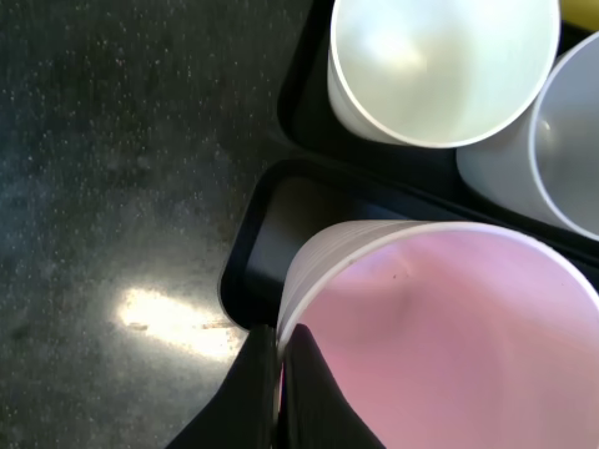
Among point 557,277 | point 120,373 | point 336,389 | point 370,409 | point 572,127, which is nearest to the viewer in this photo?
point 336,389

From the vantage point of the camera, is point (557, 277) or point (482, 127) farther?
point (482, 127)

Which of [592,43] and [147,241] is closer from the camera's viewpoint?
[592,43]

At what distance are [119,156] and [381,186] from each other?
0.15 m

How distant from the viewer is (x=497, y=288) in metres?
0.12

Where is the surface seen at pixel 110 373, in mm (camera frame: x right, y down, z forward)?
(-112, 88, 227)

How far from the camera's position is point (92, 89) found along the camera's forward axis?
0.709 feet

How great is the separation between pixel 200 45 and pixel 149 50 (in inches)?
1.13

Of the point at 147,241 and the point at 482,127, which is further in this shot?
the point at 147,241

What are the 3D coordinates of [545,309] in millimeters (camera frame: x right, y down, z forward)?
(61, 21, 106)

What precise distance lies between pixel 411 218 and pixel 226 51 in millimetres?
137

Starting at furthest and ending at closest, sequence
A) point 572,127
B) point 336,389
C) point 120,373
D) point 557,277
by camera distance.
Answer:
point 120,373
point 572,127
point 557,277
point 336,389

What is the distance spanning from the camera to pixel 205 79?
220 mm

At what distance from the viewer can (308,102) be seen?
225 millimetres

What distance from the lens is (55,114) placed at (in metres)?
0.21

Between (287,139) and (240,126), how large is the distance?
2.7 centimetres

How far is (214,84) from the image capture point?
8.69 inches

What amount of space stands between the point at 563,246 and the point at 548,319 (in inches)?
5.98

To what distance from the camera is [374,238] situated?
86 millimetres

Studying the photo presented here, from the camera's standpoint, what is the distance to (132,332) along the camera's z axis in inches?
8.93

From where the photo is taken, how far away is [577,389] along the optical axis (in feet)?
0.34

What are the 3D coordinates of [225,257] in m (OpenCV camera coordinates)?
(-0.043, 0.019, 0.228)

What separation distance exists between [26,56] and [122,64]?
55 mm
